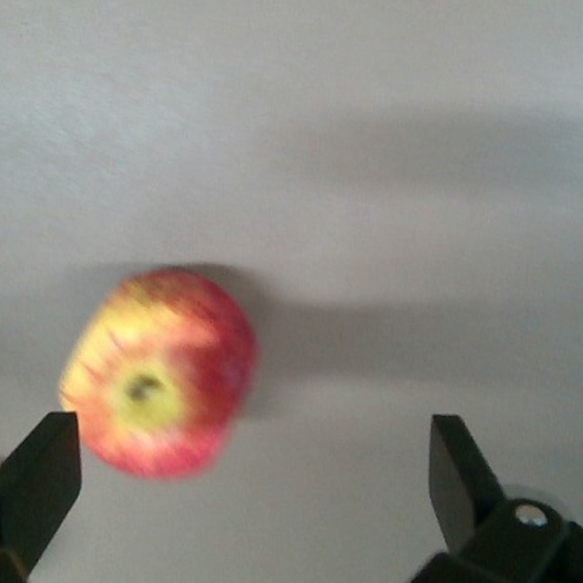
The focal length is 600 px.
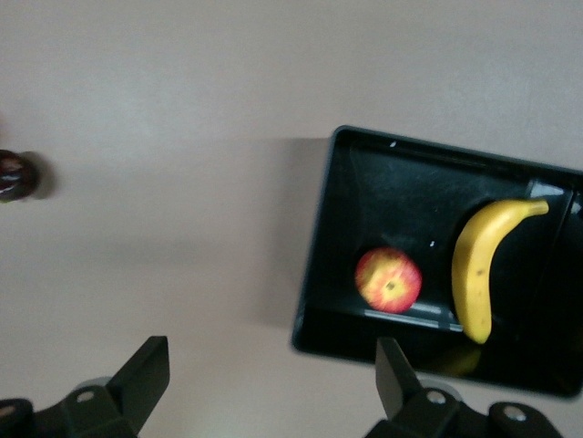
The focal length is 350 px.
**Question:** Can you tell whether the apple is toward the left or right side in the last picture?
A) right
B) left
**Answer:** A)

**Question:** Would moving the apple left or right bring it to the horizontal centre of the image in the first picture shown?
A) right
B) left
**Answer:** A)

